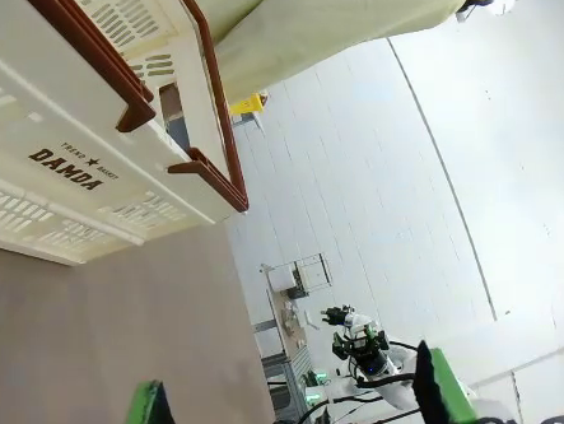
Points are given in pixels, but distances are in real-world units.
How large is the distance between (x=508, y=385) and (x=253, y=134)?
3.697 meters

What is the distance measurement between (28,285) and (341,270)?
13.970 feet

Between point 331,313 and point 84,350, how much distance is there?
111.49 inches

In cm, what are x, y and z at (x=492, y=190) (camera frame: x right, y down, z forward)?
(207.9, -24.3, 426.7)

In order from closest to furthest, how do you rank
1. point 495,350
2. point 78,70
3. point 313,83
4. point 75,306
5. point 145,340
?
point 78,70 < point 75,306 < point 145,340 < point 495,350 < point 313,83

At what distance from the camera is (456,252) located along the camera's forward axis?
4.301 metres

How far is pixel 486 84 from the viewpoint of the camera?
437.0 centimetres

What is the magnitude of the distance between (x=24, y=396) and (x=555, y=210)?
15.704 ft

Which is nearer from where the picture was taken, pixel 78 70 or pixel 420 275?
pixel 78 70

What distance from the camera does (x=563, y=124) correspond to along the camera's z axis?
4.126 meters

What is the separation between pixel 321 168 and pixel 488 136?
1.748 m

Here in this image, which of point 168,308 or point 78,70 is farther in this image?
point 168,308

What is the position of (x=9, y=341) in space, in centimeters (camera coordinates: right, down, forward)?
(-22.7, 10.4, 32.7)

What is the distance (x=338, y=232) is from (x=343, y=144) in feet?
2.967

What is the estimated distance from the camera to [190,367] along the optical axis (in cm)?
70.2

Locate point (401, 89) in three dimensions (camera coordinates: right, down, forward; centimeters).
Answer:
(124.2, -128.5, 460.9)

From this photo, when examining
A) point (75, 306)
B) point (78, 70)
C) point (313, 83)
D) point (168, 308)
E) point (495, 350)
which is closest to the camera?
point (78, 70)

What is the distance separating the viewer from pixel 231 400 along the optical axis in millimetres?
840

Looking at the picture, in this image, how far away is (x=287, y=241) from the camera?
15.322 feet

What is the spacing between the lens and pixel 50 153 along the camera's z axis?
0.251m

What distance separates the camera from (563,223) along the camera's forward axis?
4.049 m

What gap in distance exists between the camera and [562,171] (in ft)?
13.449

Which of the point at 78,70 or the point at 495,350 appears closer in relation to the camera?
the point at 78,70
